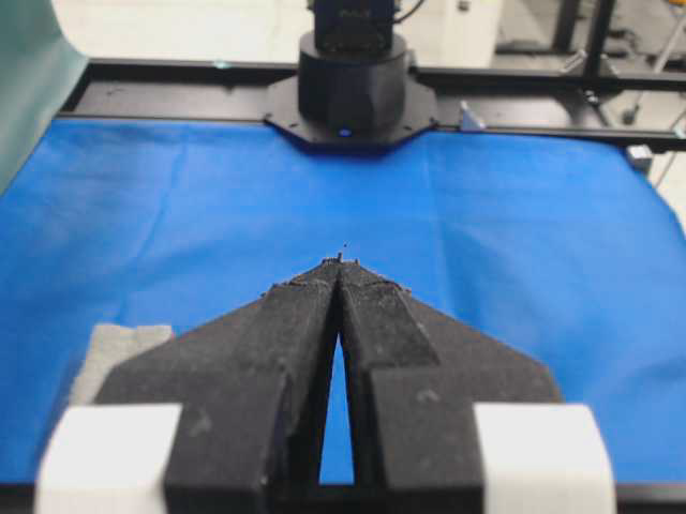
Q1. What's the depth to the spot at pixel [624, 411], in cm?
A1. 45.2 cm.

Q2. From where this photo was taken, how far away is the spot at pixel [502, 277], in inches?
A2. 22.3 in.

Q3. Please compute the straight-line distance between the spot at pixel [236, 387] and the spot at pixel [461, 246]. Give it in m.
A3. 0.526 m.

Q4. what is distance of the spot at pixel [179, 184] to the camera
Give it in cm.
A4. 67.3 cm.

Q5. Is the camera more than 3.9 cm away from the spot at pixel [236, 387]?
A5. Yes.

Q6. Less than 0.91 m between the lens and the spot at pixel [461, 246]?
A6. Yes.

